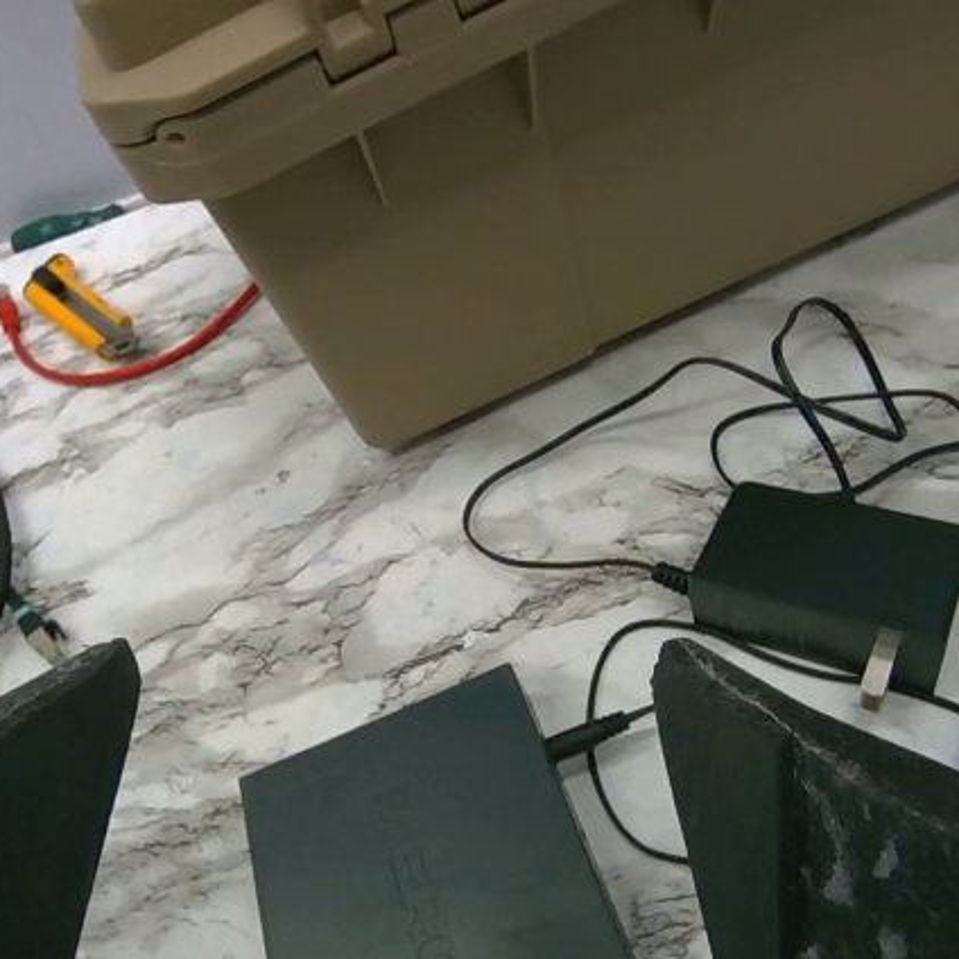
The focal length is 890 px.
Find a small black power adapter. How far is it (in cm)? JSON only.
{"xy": [837, 582], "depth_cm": 26.1}
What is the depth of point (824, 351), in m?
0.349
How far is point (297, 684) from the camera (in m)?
0.343
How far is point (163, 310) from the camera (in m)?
0.525
